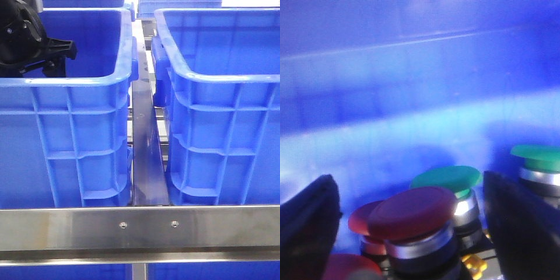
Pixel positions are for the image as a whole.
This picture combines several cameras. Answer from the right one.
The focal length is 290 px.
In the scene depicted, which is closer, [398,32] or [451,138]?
[398,32]

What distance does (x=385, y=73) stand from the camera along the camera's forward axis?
0.557 feet

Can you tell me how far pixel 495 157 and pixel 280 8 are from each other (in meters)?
0.137

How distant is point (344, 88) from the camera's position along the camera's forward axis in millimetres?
165

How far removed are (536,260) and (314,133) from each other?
128mm

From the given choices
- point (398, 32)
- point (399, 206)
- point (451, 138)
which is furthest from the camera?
point (451, 138)

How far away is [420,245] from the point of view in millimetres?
111

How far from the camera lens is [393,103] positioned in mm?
170

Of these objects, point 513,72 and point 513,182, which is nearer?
point 513,182

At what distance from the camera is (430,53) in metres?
0.174

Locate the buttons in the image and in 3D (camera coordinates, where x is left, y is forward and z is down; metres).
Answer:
(416, 216), at (0.002, 0.114, 0.030)

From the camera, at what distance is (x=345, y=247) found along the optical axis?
16.2 centimetres

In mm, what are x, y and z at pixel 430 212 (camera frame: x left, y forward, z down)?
(-4, 116, 29)

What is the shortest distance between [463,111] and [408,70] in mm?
42

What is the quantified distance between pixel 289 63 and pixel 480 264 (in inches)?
5.79

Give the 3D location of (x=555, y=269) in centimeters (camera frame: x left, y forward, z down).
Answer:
(-3.4, 7.4, 3.2)

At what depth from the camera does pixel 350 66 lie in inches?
6.53

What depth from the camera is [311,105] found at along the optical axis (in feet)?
0.532
